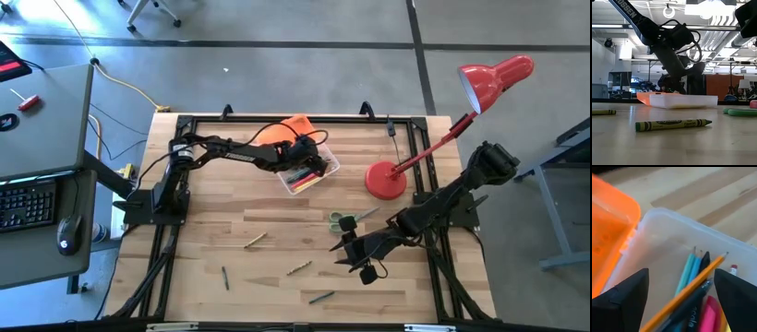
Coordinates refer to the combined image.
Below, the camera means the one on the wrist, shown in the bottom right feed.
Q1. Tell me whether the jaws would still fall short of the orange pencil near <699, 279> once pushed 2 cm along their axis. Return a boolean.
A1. true

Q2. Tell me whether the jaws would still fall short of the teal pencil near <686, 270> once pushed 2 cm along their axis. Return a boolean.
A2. true

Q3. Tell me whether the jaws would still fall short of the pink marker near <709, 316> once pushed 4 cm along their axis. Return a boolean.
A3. false

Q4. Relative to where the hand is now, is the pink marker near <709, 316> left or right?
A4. right

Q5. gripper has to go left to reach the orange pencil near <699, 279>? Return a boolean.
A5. false

